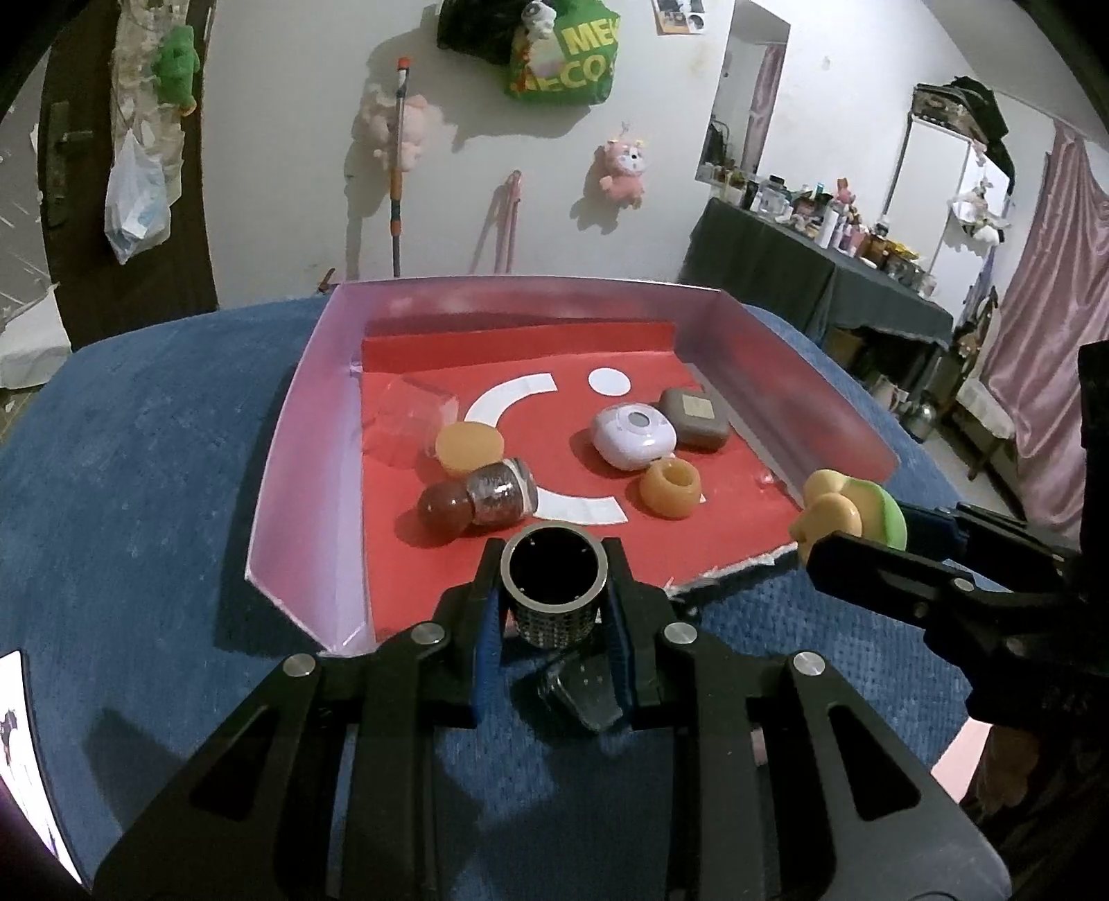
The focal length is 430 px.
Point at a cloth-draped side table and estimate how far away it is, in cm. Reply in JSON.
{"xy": [796, 263], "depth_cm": 107.9}
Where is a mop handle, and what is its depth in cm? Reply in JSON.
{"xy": [396, 168], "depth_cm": 97.3}
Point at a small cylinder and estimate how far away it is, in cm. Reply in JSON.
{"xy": [554, 586], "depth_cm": 12.4}
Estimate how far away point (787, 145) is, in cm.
126.5
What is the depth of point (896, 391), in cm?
160.5
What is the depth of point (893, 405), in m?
1.639
